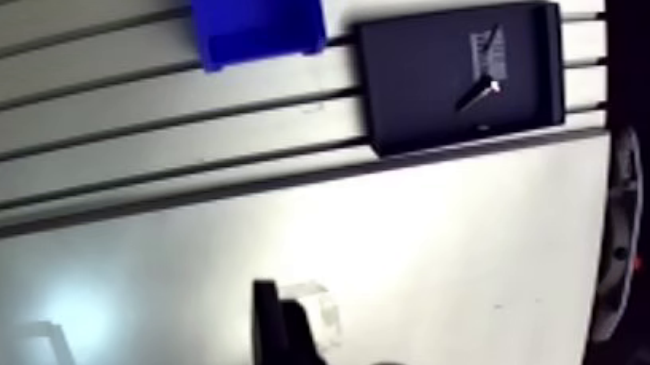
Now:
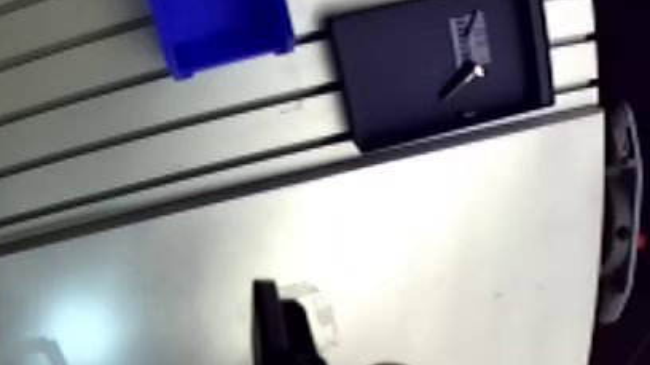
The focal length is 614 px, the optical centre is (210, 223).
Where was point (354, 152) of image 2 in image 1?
[371, 156]
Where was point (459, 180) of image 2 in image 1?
[469, 191]
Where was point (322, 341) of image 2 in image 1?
[324, 342]
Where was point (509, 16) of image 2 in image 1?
[527, 35]
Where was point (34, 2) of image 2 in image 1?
out of view
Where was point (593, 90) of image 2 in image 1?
[601, 112]
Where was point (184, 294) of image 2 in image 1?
[193, 285]
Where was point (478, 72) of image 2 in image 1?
[495, 87]
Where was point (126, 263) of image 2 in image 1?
[139, 252]
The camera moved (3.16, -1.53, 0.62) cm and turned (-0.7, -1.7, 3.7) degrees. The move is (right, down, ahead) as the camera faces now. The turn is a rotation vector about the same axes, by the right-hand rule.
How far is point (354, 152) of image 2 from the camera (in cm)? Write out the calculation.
In image 1: (371, 156)
Lens distortion: small
Without the rotation = (371, 156) rotated by (0.7, 1.7, -3.7) degrees = (386, 137)
Shift in x = 386 - 354 = 32 px
Pixels from centre = 386 - 210 = 176 px
Depth = (focal length * move right - pixels from centre * move ahead) / shift = (614 * 3.16 - 176 * 0.62) / 32 = (1940.24 - 109.12) / 32 = 1831.12 / 32 = 57.2 cm
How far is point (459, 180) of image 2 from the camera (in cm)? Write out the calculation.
In image 1: (469, 191)
Lens distortion: too large to triangulate
Estimated depth ~ 57.3 cm
